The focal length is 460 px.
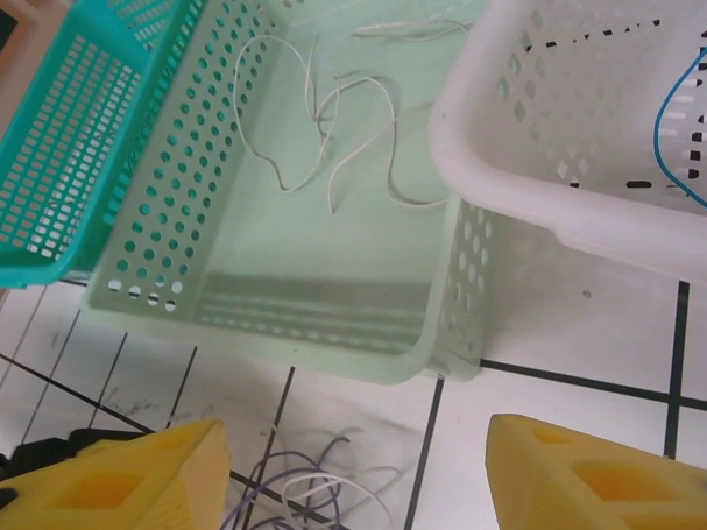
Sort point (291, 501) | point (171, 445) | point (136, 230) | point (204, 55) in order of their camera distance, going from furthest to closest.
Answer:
point (204, 55)
point (136, 230)
point (291, 501)
point (171, 445)

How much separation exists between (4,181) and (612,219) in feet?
1.79

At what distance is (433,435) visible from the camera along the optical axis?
23.2 cm

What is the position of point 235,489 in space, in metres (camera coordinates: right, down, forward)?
(-0.073, 0.140, 0.281)

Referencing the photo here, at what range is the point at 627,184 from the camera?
0.736 ft

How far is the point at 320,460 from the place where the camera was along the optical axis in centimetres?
25.9

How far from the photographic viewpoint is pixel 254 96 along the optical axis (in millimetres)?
414

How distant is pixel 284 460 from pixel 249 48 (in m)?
0.34

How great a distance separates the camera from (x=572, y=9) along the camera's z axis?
0.19m

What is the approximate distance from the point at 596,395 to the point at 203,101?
34.4 centimetres

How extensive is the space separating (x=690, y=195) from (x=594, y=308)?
6.5 cm

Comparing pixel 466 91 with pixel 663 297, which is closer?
pixel 466 91

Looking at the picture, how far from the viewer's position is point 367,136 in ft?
1.10

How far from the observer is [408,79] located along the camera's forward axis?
1.099 ft

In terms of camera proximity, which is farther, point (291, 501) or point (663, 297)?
point (291, 501)

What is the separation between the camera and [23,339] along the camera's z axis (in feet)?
1.66

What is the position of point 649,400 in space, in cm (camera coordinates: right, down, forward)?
(12.3, 5.6, 19.0)
